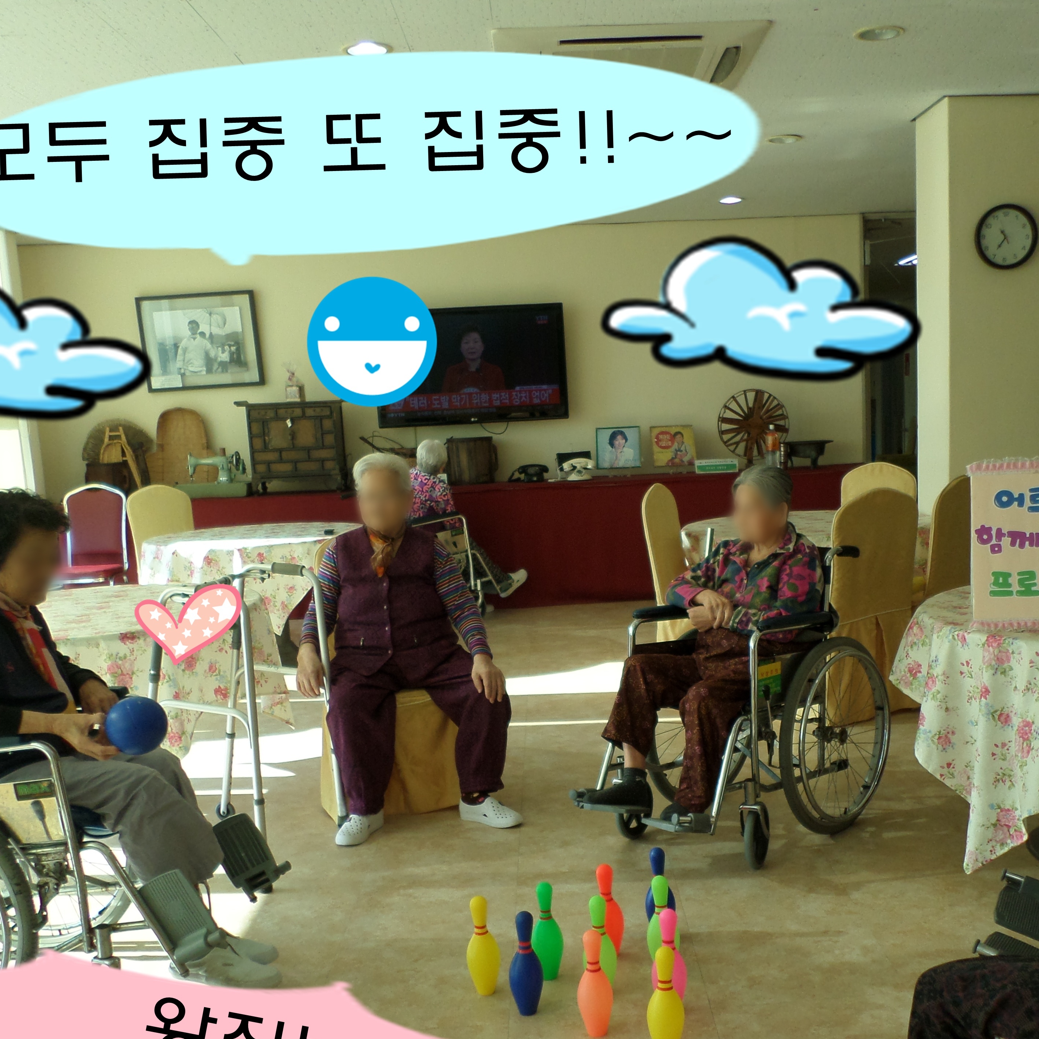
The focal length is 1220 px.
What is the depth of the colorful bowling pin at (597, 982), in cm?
251.4
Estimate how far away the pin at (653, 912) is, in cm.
279.2
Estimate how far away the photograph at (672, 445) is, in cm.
875.0
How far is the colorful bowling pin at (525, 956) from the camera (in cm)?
263.2
